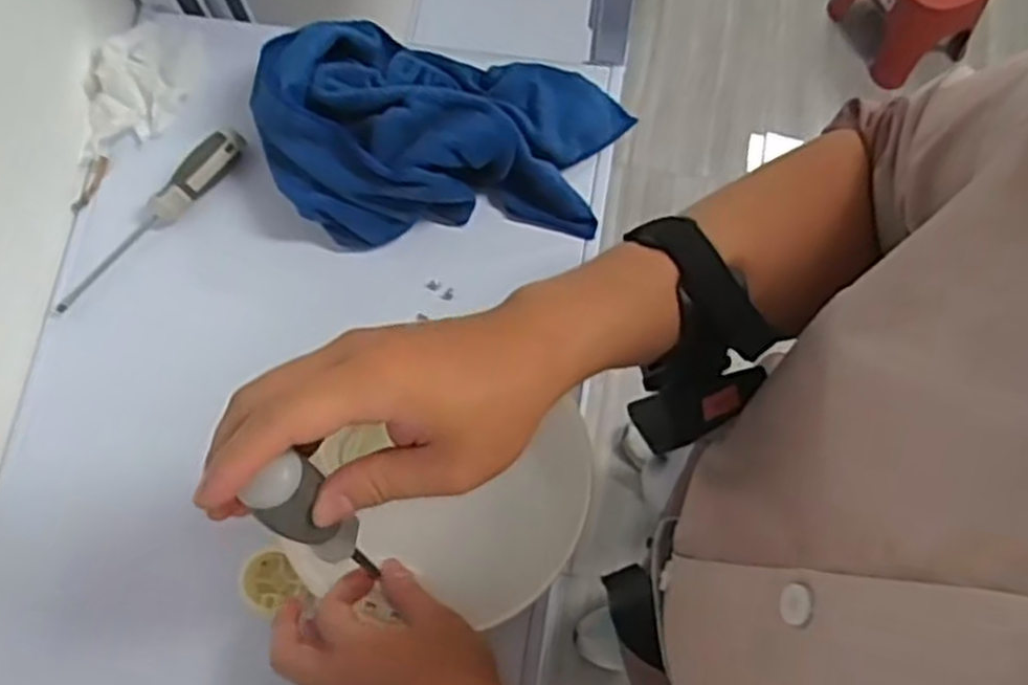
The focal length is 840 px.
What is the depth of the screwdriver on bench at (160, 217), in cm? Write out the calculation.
Edge pixels: (53, 313), (244, 137)
Real span ≈ 19.7 cm
Span in the image = √((244 − 53)² + (313 − 137)²) = 260 px
Distance from the camera = focal length × real span / span in the image = 840 × 19.7 / 260 = 63.6 cm
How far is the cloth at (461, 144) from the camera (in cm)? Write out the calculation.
Edge pixels: (264, 44), (626, 132)
Real span ≈ 27.5 cm
Span in the image = √((626 − 264)² + (132 − 44)²) = 373 px
Distance from the camera = focal length × real span / span in the image = 840 × 27.5 / 373 = 61.9 cm
